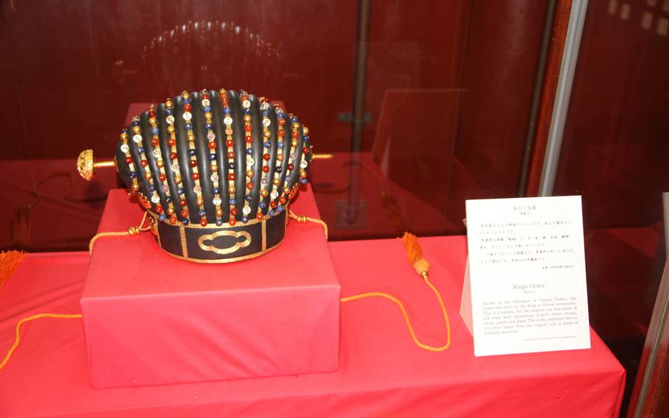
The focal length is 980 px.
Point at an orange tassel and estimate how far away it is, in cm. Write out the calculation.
Position in the image: (415, 254)
Opposite edges: (405, 232), (426, 277)
Apparent size = sqrt((426 - 405)**2 + (277 - 232)**2) = 50 px
Real size ~ 9.4 cm
Depth = focal length * real size / apparent size = 980 * 9.4 / 50 = 184.2 cm
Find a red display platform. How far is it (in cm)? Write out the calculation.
Position in the image: (209, 307)
Opposite edges: (83, 309), (339, 307)
Apparent size = sqrt((339 - 83)**2 + (309 - 307)**2) = 256 px
Real size ~ 39.6 cm
Depth = focal length * real size / apparent size = 980 * 39.6 / 256 = 151.6 cm
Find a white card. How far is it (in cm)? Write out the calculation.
Position in the image: (527, 275)
Opposite edges: (523, 199), (531, 352)
Apparent size = sqrt((531 - 523)**2 + (352 - 199)**2) = 153 px
Real size ~ 25.0 cm
Depth = focal length * real size / apparent size = 980 * 25.0 / 153 = 160.1 cm
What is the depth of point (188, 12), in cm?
189.1
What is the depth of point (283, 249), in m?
1.60
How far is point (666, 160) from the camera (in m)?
1.64
